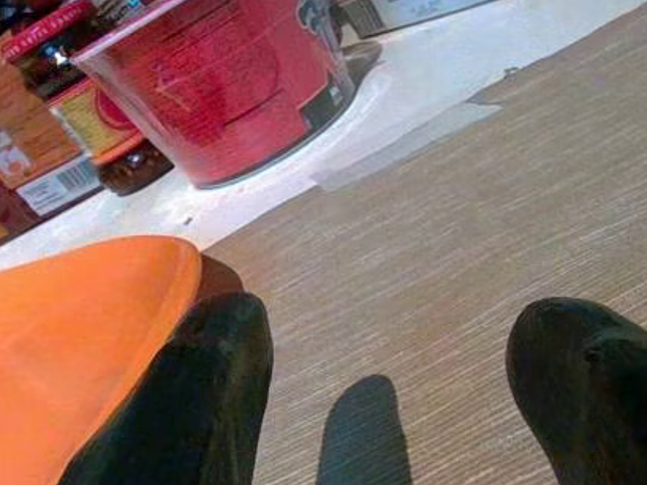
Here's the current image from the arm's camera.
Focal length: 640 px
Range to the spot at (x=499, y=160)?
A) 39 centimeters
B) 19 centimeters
B
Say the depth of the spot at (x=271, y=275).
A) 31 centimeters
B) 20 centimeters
B
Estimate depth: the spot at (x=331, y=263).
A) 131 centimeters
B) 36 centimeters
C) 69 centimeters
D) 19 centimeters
D
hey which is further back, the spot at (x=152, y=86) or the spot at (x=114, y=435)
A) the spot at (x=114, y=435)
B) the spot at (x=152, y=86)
B
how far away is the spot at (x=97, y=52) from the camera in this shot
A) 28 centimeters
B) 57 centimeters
A
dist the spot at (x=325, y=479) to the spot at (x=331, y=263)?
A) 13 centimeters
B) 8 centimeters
B
